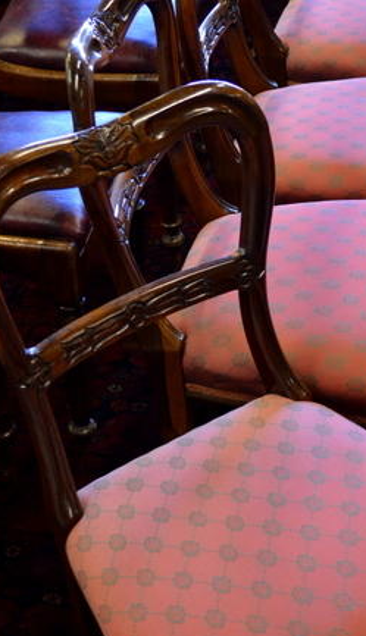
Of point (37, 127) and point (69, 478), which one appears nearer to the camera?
point (69, 478)

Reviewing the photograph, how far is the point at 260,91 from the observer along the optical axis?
166 cm

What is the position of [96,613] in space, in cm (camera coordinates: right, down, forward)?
(-8, 28, 97)

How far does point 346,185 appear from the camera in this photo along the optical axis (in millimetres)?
1444

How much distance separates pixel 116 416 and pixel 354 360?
63 centimetres

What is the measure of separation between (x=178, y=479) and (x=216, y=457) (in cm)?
5

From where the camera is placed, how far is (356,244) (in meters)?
1.28

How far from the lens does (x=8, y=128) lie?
1594 mm

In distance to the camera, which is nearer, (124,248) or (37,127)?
(124,248)

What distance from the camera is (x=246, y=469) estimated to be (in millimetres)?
1020

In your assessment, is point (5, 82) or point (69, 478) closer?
point (69, 478)

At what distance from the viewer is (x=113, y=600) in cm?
96

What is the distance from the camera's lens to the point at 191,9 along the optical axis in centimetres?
128

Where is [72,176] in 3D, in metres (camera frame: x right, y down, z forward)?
(-0.10, -0.12, 0.89)

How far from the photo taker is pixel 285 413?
1.07 metres

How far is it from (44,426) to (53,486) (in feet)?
0.23

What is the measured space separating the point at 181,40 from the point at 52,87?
0.56 meters

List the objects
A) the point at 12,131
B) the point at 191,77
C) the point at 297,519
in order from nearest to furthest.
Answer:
the point at 297,519, the point at 191,77, the point at 12,131

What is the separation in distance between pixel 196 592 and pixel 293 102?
2.97 feet

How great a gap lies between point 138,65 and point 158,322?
0.74m

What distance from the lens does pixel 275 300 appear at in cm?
122

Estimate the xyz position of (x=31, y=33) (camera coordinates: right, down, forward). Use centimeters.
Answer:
(-28, -52, 186)

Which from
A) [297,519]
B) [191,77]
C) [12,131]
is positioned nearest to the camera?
[297,519]
